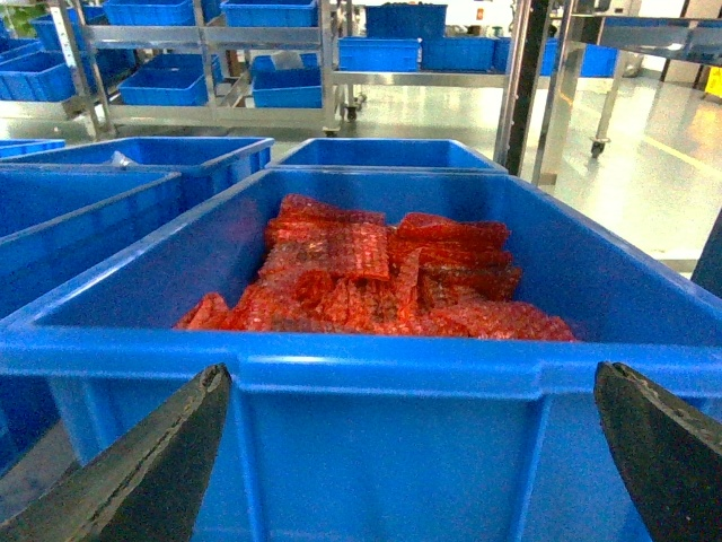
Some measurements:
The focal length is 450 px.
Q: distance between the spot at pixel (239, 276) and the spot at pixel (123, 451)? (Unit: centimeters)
about 41.5 cm
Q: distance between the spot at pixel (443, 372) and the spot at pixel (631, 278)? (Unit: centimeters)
about 18.8 cm
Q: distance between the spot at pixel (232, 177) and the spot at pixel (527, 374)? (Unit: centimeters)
about 71.4 cm
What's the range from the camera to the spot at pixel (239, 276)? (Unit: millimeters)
about 474 mm
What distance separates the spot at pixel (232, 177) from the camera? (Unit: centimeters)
about 79.1 cm
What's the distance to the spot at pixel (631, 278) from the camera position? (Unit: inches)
about 11.8 in
